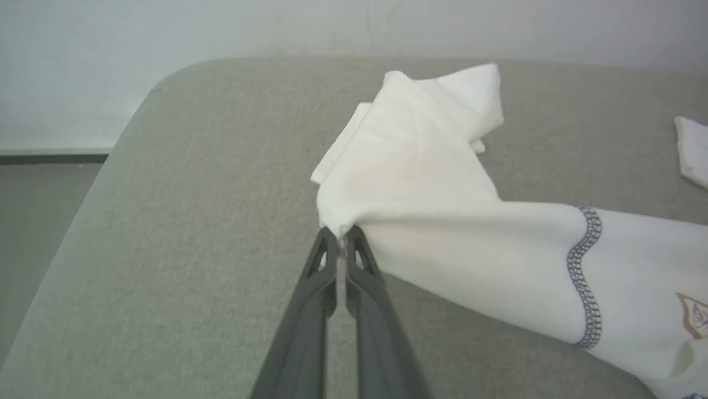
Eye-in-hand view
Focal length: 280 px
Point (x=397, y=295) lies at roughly 184 millimetres from the camera.
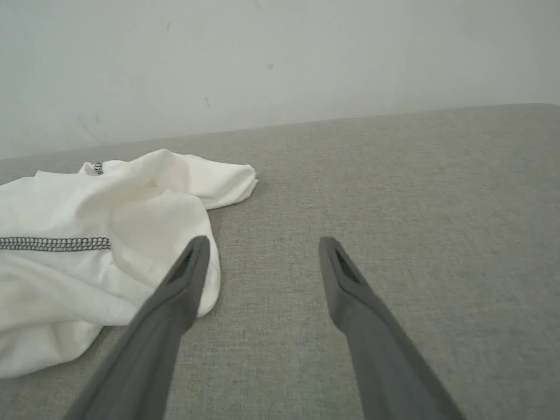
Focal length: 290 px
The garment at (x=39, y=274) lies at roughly 160 millimetres from the camera.
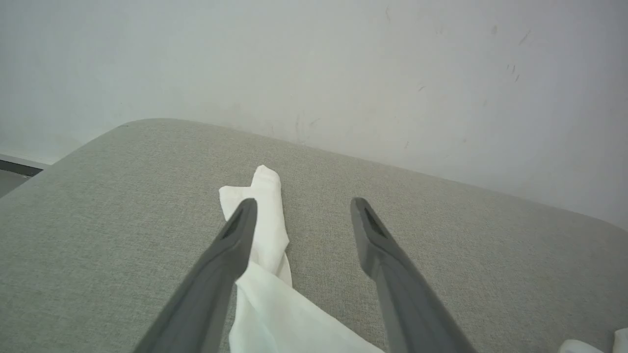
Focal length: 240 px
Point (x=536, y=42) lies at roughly 436 millimetres from the camera.
